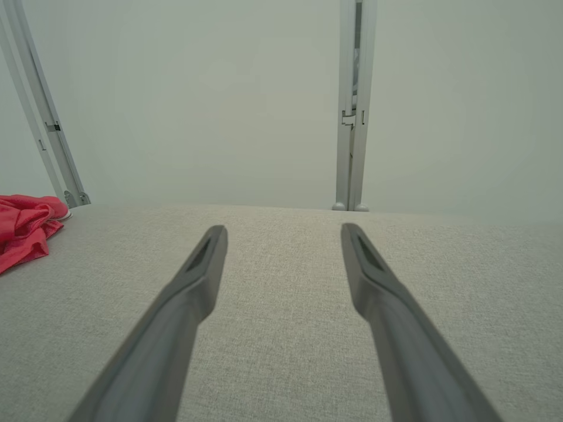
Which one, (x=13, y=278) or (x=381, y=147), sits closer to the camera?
(x=13, y=278)

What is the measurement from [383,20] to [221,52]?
0.412 metres

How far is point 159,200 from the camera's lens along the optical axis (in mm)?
1009

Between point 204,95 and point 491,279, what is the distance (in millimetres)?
794

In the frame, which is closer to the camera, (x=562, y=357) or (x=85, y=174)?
(x=562, y=357)

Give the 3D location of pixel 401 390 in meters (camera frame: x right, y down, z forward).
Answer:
(0.025, 0.038, 0.061)

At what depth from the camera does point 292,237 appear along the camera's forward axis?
1.394ft

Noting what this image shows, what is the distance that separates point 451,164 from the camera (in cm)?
73.6

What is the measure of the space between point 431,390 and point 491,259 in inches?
15.13

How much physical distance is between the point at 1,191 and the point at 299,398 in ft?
3.356

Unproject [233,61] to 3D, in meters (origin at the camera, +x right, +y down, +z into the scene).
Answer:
(-0.130, -0.403, 0.773)

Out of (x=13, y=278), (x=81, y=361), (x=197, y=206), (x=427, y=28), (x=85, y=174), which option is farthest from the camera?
(x=85, y=174)

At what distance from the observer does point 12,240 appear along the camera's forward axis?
414 millimetres

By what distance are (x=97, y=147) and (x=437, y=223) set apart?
1073mm

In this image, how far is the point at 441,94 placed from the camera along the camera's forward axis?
680 mm

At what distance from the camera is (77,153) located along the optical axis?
1030 mm

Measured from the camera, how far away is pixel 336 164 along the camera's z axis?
820 mm

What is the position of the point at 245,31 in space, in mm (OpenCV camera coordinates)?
(-93, -463, 736)

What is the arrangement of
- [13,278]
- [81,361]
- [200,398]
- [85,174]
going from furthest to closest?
[85,174] > [13,278] > [81,361] > [200,398]

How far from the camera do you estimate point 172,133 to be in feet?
2.965

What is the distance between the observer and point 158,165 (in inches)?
38.00

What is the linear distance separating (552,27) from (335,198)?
0.599 metres

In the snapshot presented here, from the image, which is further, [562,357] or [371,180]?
[371,180]
